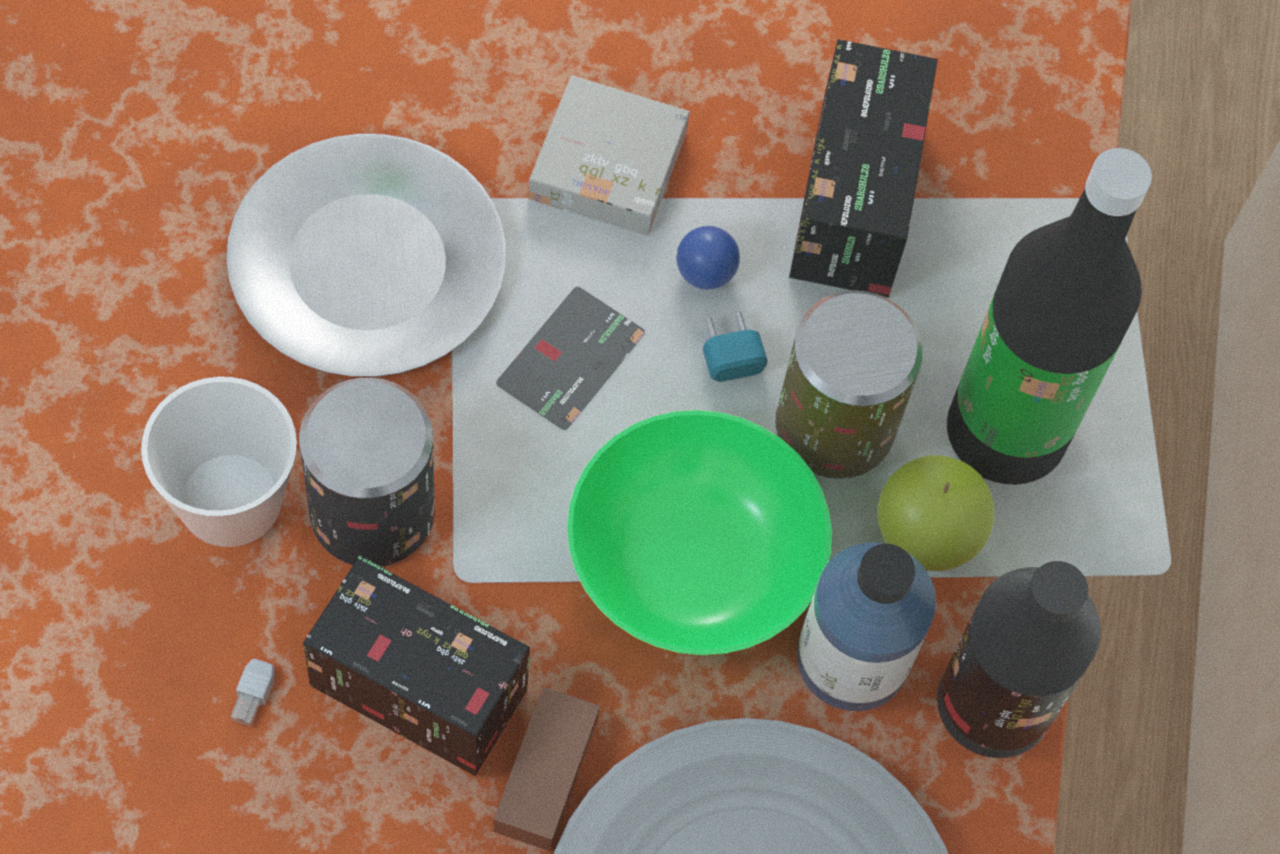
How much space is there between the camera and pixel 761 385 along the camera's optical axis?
155.8 centimetres

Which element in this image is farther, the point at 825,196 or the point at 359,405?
the point at 825,196

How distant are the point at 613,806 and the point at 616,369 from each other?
0.926ft

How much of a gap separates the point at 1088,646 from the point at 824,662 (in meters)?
0.155

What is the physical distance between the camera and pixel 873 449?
1501 mm

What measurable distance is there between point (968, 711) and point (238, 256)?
1.718ft

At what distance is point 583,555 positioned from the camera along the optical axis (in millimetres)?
1468

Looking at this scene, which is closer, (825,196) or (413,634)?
(413,634)

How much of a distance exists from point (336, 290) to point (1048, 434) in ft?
1.454

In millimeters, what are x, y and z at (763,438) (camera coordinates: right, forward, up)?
(73, 1495, -7)

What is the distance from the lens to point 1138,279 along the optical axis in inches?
54.38

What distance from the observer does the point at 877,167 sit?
5.063 ft

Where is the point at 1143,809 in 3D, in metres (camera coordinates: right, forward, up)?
(0.451, 2.272, -0.343)

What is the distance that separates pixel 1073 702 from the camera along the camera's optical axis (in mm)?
2312

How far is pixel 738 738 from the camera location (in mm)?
1444

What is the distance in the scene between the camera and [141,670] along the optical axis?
1.455 metres
